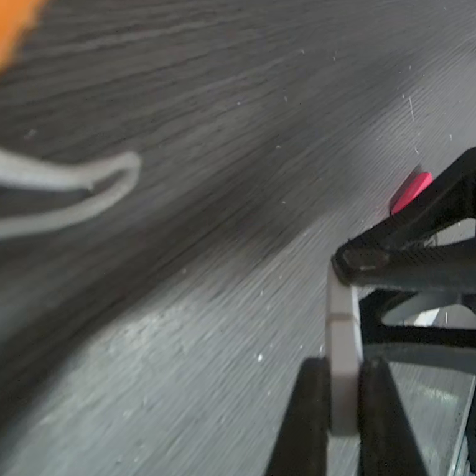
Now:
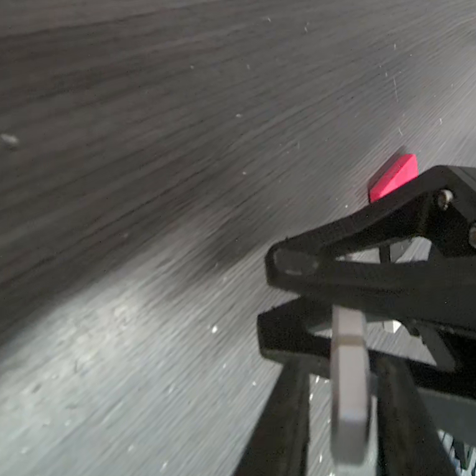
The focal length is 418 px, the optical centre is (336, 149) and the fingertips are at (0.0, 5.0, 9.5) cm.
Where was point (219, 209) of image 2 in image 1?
[262, 239]
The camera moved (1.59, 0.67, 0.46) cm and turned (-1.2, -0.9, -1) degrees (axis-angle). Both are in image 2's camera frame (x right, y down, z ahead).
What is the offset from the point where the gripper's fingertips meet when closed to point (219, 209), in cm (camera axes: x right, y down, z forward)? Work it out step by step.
Match in image 1: (262, 239)
Lens distortion: small
Without the rotation = (262, 239) rotated by (1.2, 0.9, 1) degrees = (268, 228)
Parallax in x = 268 − 219 = 49 px
Pixels from centre = 268 − 336 = -68 px
Depth = (focal length × move right − pixels from centre × move ahead) / parallax = (418 × 1.59 − (-68) × 0.46) / 49 = (664.62 − (-31.28)) / 49 = 695.9 / 49 = 14.2 cm
Right of the camera = (x − centre x) × depth / focal length = (219 − 336) × 14.2 / 418 = -4.0 cm
Down from the camera = (y − centre y) × depth / focal length = (209 − 149) × 14.2 / 418 = 2.0 cm
Offset = (right, down, depth) − fingertips = (-4.0, 2.0, 14.2) − (0.0, 5.0, 9.5) = (-4.0, -3.0, 4.7) cm
Between the fingers? no
